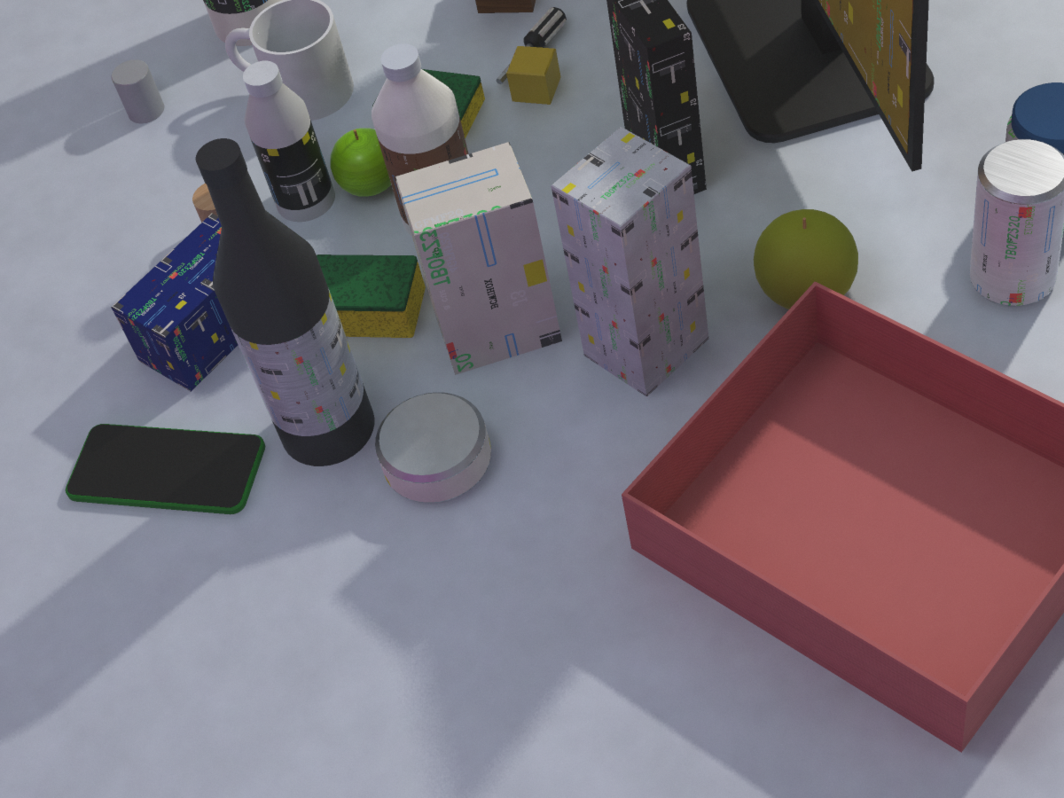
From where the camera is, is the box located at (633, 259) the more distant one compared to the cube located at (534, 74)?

no

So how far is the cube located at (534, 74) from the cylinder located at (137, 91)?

about 0.37 metres

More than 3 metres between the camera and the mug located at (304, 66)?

no

